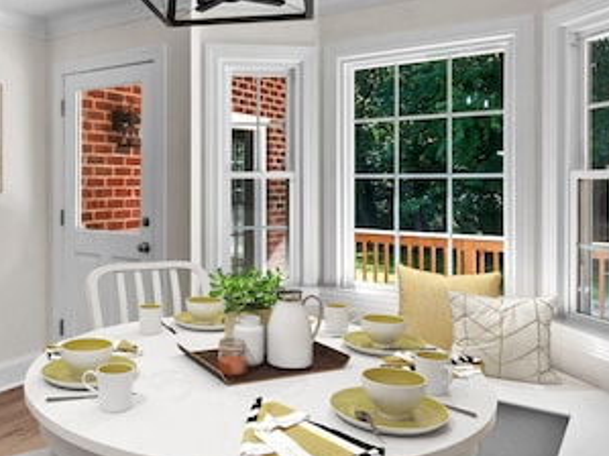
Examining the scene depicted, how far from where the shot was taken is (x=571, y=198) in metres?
3.16

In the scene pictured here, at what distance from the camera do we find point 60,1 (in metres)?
3.54

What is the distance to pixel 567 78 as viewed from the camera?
312cm

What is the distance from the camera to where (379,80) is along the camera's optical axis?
3700mm

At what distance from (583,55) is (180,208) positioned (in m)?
2.12

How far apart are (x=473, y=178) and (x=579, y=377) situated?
1029 mm

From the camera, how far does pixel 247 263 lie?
149 inches

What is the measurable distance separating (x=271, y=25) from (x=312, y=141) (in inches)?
27.5

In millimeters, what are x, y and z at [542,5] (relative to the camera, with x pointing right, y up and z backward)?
(1101, 1065, -3192)

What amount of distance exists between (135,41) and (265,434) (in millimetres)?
2963

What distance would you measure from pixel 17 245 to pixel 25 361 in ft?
2.52

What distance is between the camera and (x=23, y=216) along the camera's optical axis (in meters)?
3.95

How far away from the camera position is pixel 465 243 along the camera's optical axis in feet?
11.6

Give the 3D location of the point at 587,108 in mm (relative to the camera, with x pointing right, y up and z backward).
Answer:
(1241, 549, -3111)

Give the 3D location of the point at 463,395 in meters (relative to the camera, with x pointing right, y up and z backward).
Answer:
(0.37, -0.40, -1.68)

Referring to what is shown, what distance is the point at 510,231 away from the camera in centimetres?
336

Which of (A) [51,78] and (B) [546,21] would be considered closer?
(B) [546,21]

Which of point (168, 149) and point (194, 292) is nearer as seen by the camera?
point (194, 292)

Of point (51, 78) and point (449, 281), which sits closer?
point (449, 281)

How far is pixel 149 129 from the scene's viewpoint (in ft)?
12.2

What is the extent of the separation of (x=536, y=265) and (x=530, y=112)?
28.5 inches
